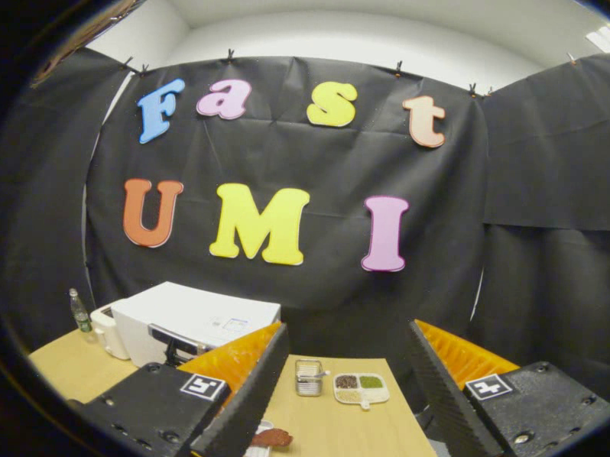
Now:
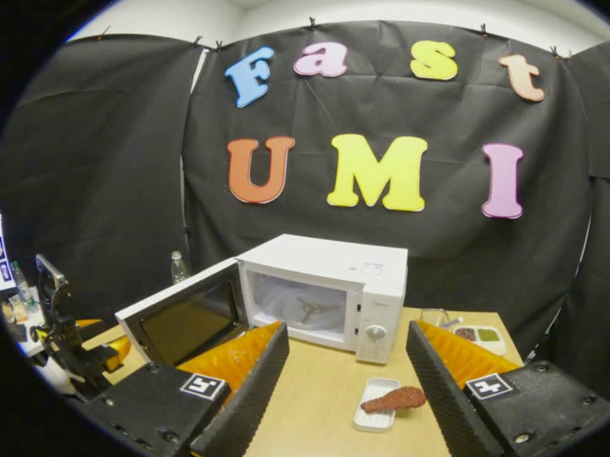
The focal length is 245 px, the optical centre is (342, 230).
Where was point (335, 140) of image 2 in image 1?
[220, 189]
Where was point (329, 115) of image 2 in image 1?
[218, 162]
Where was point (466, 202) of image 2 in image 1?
[346, 256]
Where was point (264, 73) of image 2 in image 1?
[170, 109]
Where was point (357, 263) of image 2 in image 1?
[222, 318]
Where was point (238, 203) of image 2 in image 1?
[131, 245]
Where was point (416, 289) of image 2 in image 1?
[295, 339]
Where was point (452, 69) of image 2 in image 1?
[349, 114]
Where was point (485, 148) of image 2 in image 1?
[367, 202]
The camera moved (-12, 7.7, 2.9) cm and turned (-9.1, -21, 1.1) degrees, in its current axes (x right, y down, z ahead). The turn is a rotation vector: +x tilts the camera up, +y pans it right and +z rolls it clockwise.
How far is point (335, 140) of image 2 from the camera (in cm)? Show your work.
Match in image 1: (220, 189)
Lens distortion: too large to triangulate
Depth by eye ≈ 88.3 cm
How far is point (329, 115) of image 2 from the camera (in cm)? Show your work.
Match in image 1: (218, 162)
Lens distortion: too large to triangulate
Depth by eye ≈ 86.8 cm
